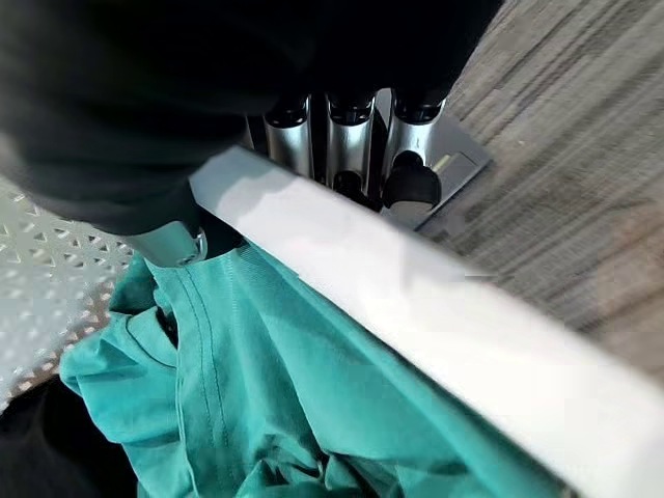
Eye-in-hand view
(1) Please compare the spot at pixel (x=547, y=170) and the spot at pixel (x=117, y=101) and say which is nearer to the camera.
Solution: spot at pixel (x=117, y=101)
(2) From the camera, how far is the spot at pixel (x=381, y=446)? Use cm. Just the number.
Solution: 8.6
(3) i need the depth for the spot at pixel (x=161, y=245)
Use cm. Just the number.
Solution: 8.6
(4) Would you say the spot at pixel (x=263, y=333) sits under 8 centimeters away from the camera?
Solution: No
(5) Please compute the straight-line distance between the spot at pixel (x=547, y=170) and the spot at pixel (x=166, y=246). Use cm. Just the number.
Solution: 75.4
(6) Guess how far the spot at pixel (x=359, y=403) is from the lens. Use cm. Just the number.
Solution: 8.9
(7) What distance is there between the spot at pixel (x=161, y=245) and the spot at pixel (x=359, y=403)? Use cm. Just the number.
Solution: 6.7
(8) Measure the straight-line distance from the spot at pixel (x=381, y=446) to the spot at pixel (x=117, y=101). Use cm. Just the number.
Solution: 9.3
